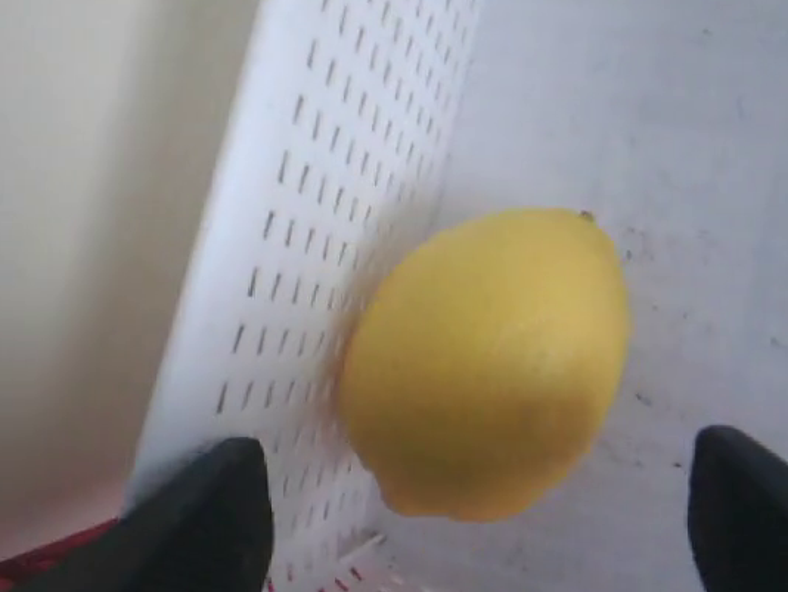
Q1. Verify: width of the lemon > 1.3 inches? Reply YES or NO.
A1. YES

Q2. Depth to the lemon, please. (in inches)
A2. From where the picture was taken, the lemon is about 5.2 inches away.

